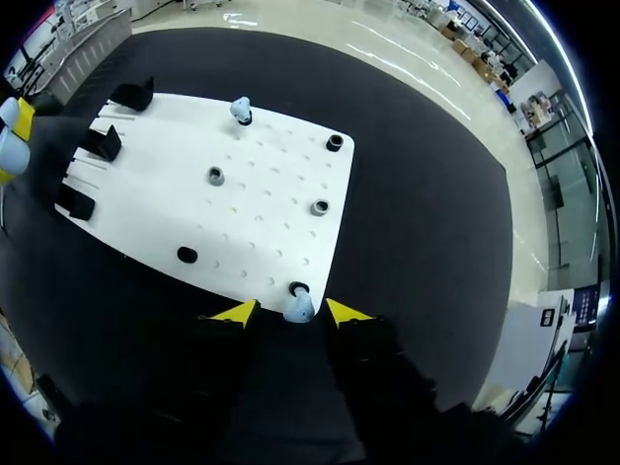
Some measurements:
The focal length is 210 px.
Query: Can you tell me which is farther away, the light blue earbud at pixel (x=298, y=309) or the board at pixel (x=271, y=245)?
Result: The board.
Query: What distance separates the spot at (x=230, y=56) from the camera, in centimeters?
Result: 17.6 cm.
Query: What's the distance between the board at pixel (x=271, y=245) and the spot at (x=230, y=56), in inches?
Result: 9.5 in.
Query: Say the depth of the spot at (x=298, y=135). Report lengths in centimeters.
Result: 16.6 cm.
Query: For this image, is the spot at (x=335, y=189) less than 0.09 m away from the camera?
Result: No.
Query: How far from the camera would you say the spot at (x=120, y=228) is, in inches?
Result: 4.6 in.
